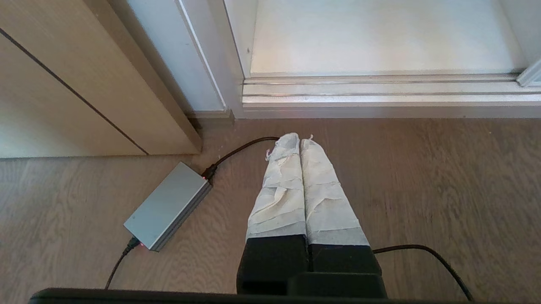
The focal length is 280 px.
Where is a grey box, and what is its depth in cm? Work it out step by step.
Location: (173, 199)
Edges: (139, 239), (198, 174)
Size in the image = √((198 - 139)² + (239 - 174)²) = 88 px
True size ≈ 20.4 cm
Distance from the camera = focal length × true size / size in the image = 280 × 20.4 / 88 = 64.9 cm
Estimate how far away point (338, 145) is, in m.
0.776
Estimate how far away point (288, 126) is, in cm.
80.9
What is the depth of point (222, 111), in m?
0.776
